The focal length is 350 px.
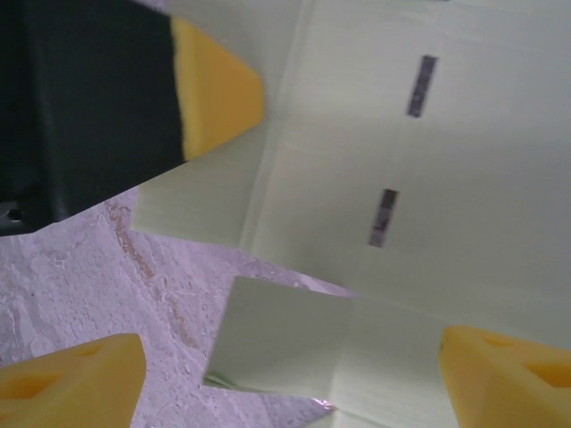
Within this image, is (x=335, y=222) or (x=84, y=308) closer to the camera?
(x=335, y=222)

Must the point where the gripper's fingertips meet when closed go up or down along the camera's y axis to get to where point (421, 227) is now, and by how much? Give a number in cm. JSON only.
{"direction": "up", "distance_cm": 3.1}

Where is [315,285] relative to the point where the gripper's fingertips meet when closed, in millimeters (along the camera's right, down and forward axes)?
(13, 0, 81)

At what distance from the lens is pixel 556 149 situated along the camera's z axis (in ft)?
0.339

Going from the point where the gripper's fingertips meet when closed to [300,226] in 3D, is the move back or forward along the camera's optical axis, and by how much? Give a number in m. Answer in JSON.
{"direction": "forward", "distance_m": 0.032}

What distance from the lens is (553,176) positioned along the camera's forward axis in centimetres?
10.4

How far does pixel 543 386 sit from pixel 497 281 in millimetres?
56

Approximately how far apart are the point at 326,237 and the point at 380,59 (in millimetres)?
63

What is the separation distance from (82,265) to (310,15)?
23.2 cm

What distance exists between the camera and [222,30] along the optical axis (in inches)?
4.83

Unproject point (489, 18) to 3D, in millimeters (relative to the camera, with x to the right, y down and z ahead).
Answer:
(63, -61, 106)

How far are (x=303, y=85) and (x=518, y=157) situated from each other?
0.239 ft

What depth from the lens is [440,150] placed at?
0.366 feet

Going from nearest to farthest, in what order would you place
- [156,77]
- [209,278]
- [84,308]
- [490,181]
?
[156,77], [490,181], [209,278], [84,308]

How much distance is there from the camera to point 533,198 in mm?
106

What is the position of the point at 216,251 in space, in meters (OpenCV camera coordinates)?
(-0.041, 0.022, 0.203)

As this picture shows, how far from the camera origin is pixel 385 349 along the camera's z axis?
0.397 feet

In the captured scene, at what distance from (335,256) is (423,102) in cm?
5.9

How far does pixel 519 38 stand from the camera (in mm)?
105

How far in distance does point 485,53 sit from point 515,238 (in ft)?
0.191

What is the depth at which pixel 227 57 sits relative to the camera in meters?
0.102

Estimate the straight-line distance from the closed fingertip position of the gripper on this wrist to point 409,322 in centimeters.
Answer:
4.9

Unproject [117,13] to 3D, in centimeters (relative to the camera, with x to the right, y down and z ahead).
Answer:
(-3.9, -4.7, 8.0)

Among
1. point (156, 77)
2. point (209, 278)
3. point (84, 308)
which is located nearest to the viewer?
point (156, 77)

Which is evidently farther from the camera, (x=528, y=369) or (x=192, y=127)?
(x=192, y=127)

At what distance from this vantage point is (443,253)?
0.114 meters

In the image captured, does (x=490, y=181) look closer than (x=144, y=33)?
No
